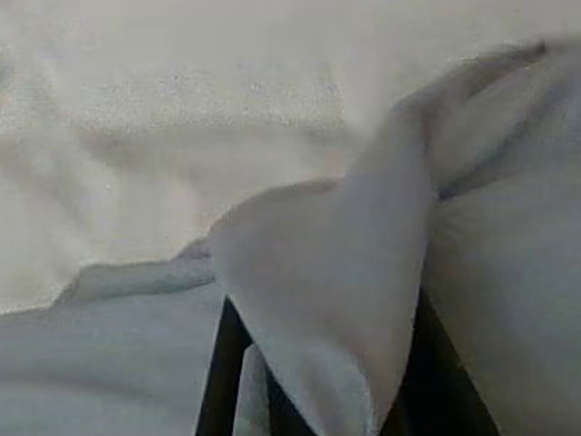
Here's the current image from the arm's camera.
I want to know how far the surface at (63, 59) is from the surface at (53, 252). 120 mm
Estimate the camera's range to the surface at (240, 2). 518 mm
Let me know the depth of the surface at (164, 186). 569 mm
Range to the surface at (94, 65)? 553 mm
